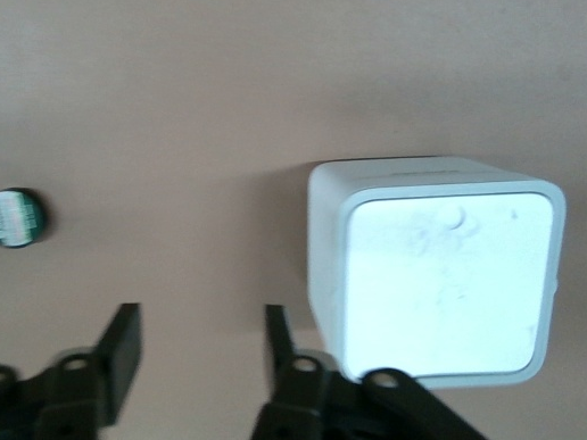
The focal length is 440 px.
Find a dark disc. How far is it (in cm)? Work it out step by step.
Position in the image: (11, 217)
Endpoints: (14, 189), (14, 248)
Span in the image = 248 - 189 = 59 px
Physical span ≈ 5.2 cm
Depth = focal length · physical span / span in the image = 440 · 5.2 / 59 = 38.8 cm
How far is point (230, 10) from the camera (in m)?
0.35
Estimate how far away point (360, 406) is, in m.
0.11
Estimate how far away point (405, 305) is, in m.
0.28
